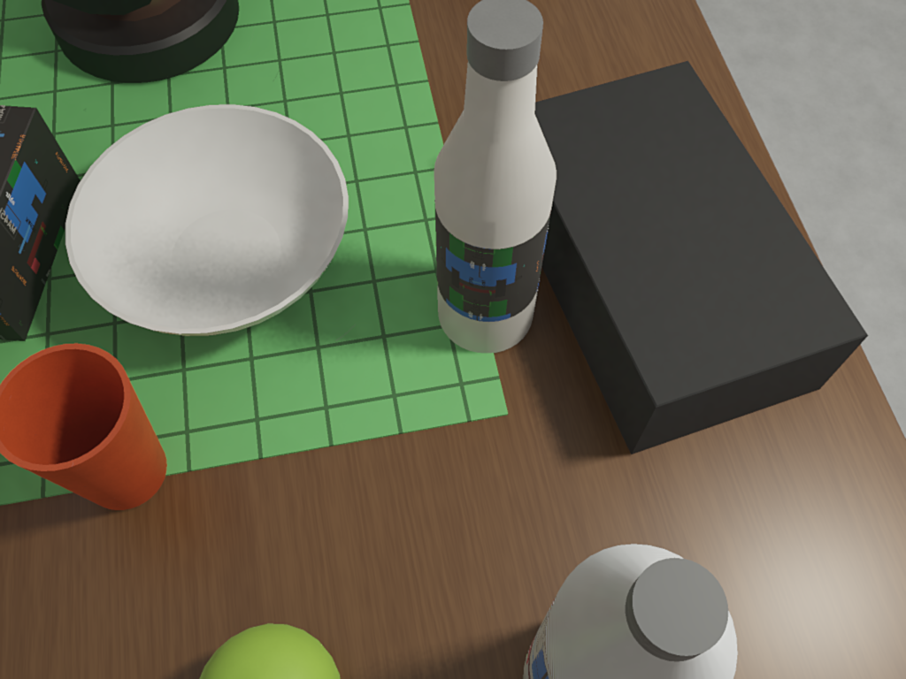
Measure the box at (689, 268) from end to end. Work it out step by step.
True size ≈ 22.2 cm
Endpoints: (601, 84), (757, 411)
Size in the image = √((757 - 601)² + (411 - 84)²) = 362 px
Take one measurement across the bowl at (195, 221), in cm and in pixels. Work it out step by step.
True size ≈ 16.7 cm
Endpoints: (66, 245), (347, 195)
Size in the image = √((347 - 66)² + (245 - 195)²) = 285 px
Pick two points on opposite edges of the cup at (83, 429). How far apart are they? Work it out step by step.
True size ≈ 6.4 cm
Endpoints: (57, 483), (117, 360)
Size in the image = √((117 - 57)² + (483 - 360)²) = 137 px
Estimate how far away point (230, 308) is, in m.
0.542
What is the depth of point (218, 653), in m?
0.405
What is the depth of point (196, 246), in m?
0.565
